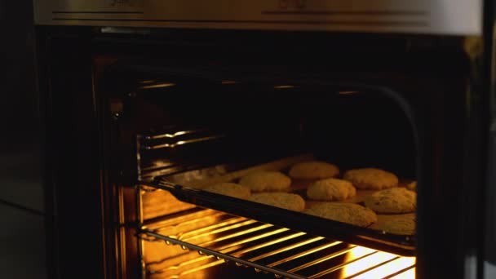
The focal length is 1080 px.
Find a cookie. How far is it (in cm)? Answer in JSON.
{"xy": [344, 213], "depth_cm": 148.5}
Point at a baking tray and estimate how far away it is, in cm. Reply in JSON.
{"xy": [280, 214], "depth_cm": 140.4}
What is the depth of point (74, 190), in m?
1.556
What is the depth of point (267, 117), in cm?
171.3
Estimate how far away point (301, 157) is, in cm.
179.3
